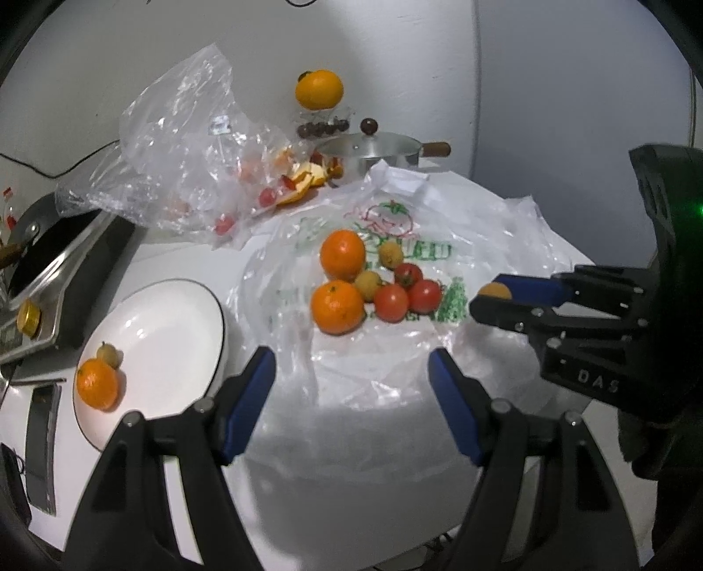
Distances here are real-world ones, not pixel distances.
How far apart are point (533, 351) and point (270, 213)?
350mm

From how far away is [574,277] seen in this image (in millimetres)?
129

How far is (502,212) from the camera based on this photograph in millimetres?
285

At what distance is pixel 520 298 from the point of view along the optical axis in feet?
0.51

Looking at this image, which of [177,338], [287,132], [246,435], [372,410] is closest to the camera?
[246,435]

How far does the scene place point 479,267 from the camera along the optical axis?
0.25 metres

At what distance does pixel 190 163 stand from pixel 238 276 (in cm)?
17.1

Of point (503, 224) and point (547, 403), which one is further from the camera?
point (503, 224)

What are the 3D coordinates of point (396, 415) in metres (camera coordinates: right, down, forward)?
(0.030, 0.084, 0.154)

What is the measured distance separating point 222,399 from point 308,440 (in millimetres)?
91

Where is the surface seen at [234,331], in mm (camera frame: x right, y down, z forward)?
(-97, 40, 210)

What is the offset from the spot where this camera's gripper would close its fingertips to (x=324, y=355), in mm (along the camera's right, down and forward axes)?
(-18, 19, 64)

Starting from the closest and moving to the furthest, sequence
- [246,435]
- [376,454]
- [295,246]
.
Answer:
[246,435]
[376,454]
[295,246]

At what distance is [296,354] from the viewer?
0.634 feet

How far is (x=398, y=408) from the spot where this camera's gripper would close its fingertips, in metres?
0.06

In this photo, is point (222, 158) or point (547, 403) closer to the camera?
point (547, 403)

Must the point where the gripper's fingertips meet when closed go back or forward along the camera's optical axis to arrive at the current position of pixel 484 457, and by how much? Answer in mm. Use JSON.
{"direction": "back", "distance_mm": 73}

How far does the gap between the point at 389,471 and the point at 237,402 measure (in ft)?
0.34

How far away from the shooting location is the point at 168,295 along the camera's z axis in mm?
220

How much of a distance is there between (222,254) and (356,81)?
0.54 m

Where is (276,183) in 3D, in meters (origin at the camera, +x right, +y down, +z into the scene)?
(-0.103, -0.143, 0.355)

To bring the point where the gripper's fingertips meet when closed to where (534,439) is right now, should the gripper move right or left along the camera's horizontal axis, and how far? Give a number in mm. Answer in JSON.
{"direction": "right", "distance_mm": 56}

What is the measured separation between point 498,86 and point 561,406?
0.59m

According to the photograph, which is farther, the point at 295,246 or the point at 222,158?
the point at 222,158

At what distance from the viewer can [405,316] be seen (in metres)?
0.22

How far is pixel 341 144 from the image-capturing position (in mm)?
384

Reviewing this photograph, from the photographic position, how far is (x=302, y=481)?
0.12 m
